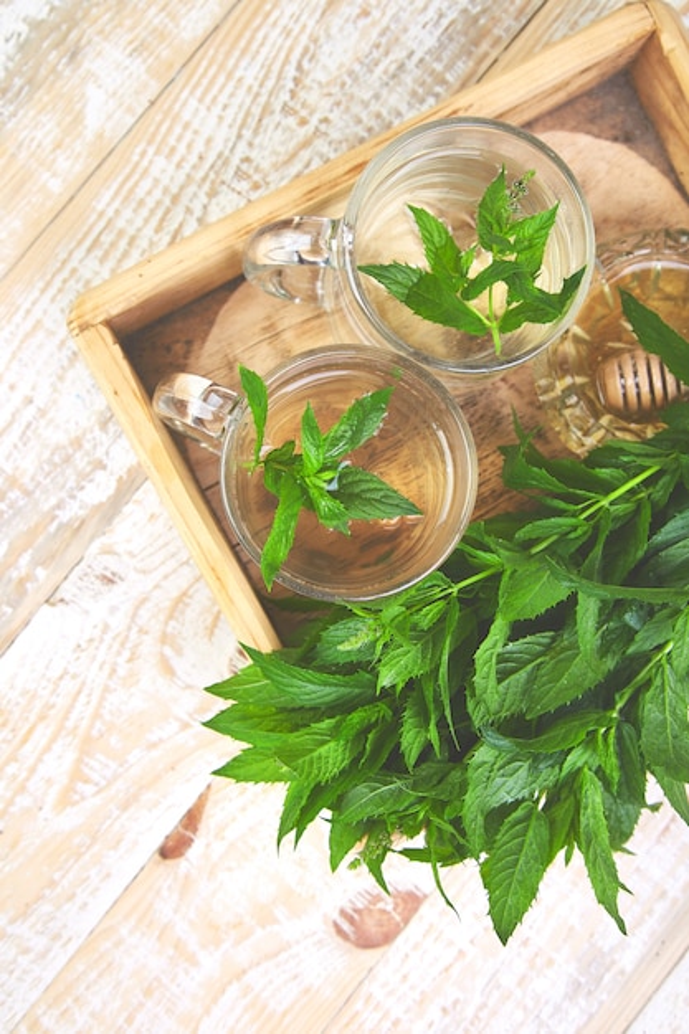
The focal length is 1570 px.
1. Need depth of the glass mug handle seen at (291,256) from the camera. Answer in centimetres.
50.9
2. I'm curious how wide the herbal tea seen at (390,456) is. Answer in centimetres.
8.1
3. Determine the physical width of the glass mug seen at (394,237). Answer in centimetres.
8.0
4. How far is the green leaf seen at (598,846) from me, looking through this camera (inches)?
19.5
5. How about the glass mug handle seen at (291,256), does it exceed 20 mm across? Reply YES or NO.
YES.
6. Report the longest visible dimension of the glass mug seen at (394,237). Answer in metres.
0.115
